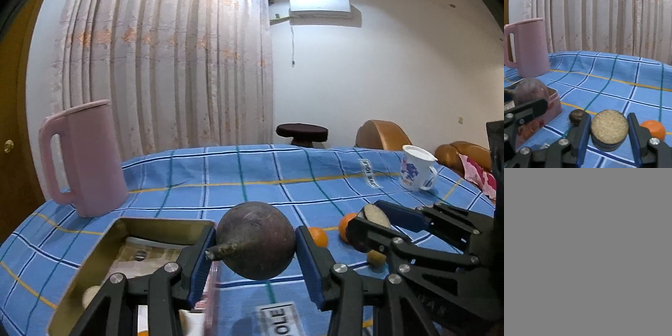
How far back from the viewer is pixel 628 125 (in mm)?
105

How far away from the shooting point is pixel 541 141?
0.659ft

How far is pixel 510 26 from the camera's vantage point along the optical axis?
0.37 m

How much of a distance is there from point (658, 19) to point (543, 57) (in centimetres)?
179.5

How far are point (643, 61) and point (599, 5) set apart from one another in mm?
1038

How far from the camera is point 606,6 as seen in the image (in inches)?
44.60

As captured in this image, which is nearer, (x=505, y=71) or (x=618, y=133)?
(x=618, y=133)

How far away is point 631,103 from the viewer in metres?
0.28

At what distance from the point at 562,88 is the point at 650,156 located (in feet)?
1.06

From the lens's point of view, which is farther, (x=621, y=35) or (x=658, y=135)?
(x=621, y=35)

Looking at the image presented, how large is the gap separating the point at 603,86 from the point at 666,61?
203.9 cm

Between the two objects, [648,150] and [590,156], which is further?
[590,156]

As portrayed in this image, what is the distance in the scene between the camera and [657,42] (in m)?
1.68

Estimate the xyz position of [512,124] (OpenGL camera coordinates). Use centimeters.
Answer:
(-6.5, -3.3, -9.4)

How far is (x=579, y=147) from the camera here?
7.6 centimetres

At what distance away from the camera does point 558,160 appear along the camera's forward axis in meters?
0.06

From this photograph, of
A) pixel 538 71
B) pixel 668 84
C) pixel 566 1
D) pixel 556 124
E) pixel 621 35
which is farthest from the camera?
pixel 621 35

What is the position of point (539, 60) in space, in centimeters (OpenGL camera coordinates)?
(-18.4, 8.5, -46.2)

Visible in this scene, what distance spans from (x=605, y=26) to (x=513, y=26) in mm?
1029

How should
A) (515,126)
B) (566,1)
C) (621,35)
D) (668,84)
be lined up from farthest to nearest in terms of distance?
(621,35) > (566,1) > (668,84) > (515,126)

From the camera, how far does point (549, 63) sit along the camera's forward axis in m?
0.53

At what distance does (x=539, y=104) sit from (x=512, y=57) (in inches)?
44.51

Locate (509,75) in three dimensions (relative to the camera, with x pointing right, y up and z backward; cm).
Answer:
(-33.4, 3.4, -47.8)
